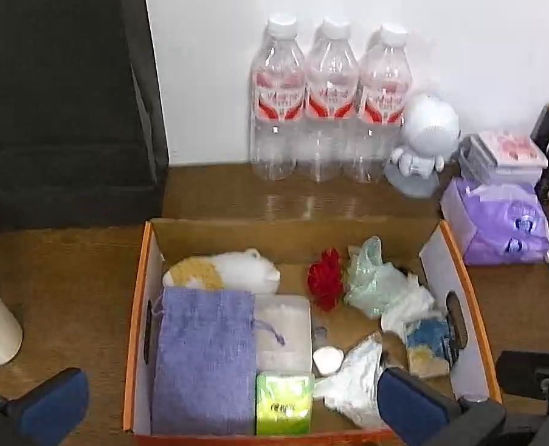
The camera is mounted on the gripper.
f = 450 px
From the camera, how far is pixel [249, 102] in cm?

About 57.0 cm

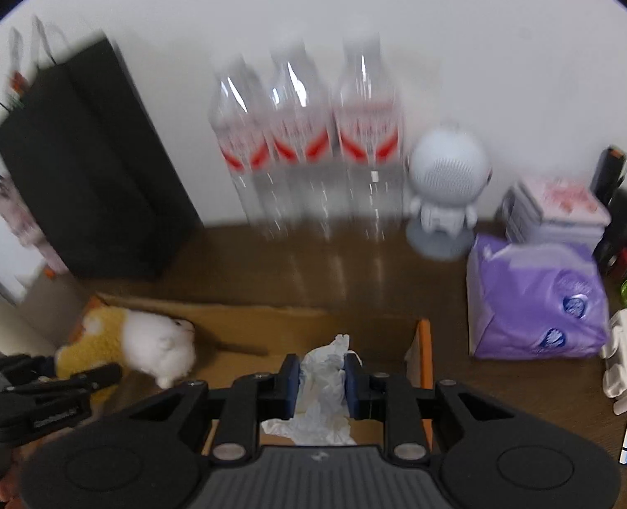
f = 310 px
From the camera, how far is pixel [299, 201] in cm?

About 34.4 cm

